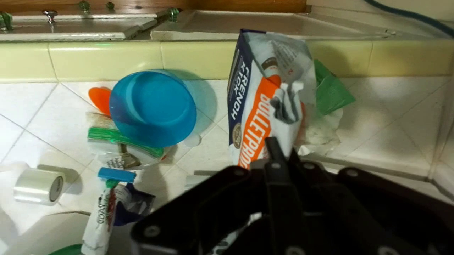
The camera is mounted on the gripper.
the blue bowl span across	0.118 metres
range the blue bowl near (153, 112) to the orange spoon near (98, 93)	0.083 metres
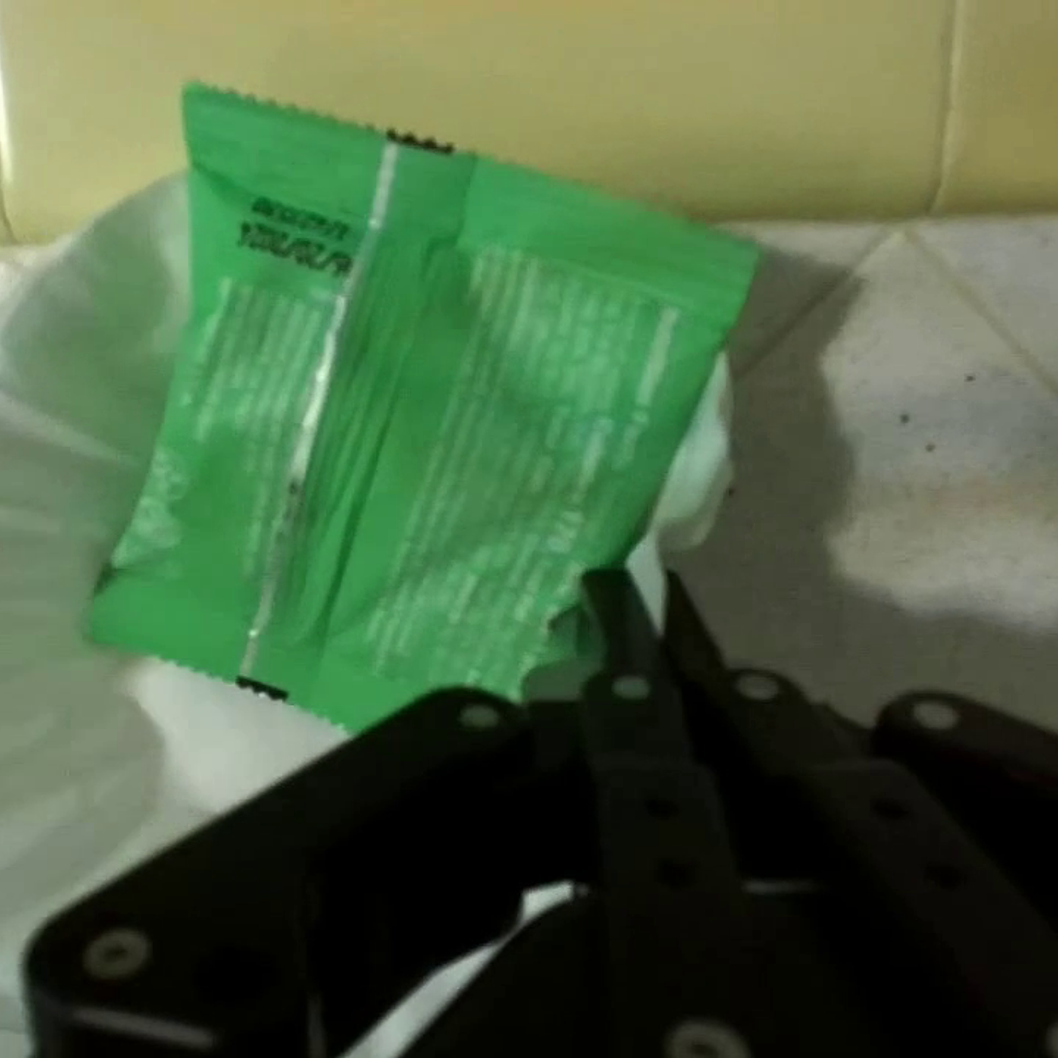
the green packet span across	0.080 metres
